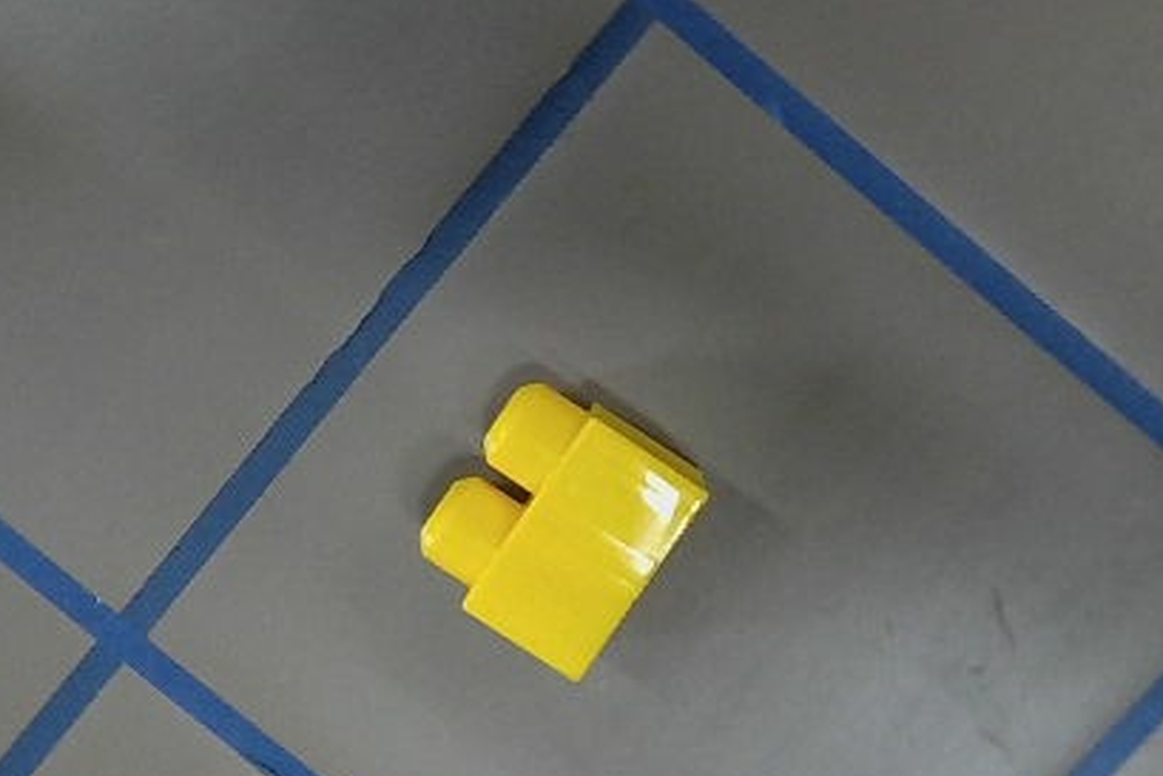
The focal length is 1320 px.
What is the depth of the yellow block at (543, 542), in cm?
34.4
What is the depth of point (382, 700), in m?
0.365
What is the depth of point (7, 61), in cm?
34.6
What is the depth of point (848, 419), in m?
0.355
